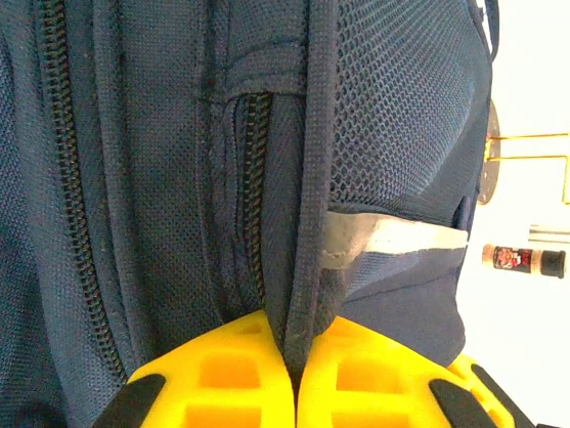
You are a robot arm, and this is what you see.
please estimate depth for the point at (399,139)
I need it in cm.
8.5

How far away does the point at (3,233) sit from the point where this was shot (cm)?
8.8

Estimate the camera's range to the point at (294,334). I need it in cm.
7.1

